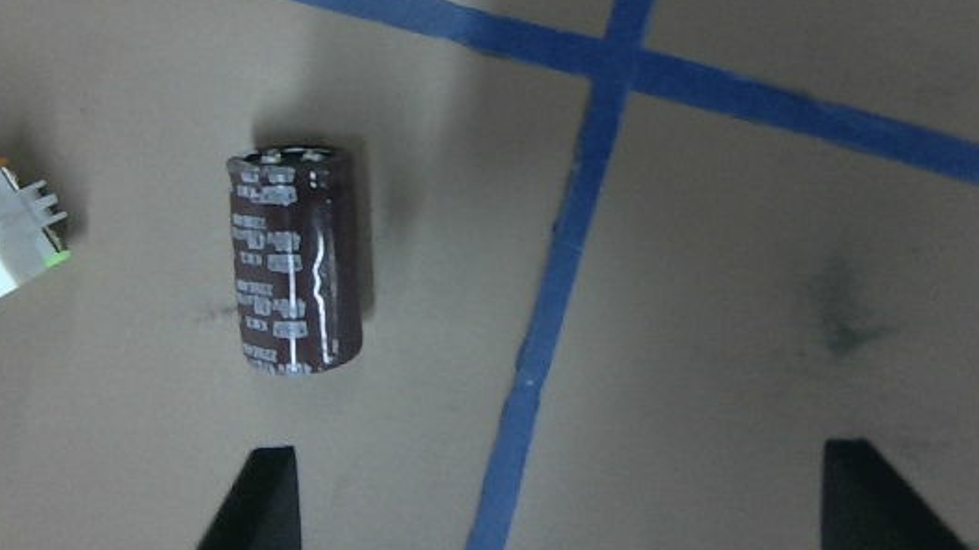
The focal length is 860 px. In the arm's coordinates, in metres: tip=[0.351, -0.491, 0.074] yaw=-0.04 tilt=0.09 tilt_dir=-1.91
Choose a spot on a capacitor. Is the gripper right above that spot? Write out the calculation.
Capacitor: at (292, 194)
Spot straight below the gripper: (539, 316)
Gap right in the picture ≈ -0.059 m
Gap up in the picture ≈ 0.040 m
Picture right, in the arm's axes = (cos(yaw), sin(yaw)) = (cos(-0.04), sin(-0.04)) = (0.999, -0.040)
Picture up, in the arm's axes = (-sin(yaw), cos(yaw)) = (0.040, 0.999)
Move = gap right * picture right + gap up * picture up = -0.059 * (0.999, -0.040) + 0.040 * (0.040, 0.999) = (-0.057, 0.042) m
Target = tip + move = (0.351, -0.491) + (-0.057, 0.042) = (0.294, -0.449) m
Length of the move = sqrt((-0.057)^2 + 0.042^2) = 0.071 m
Lined up (within 0.02 m)? 0.071 >= 0.02, so no
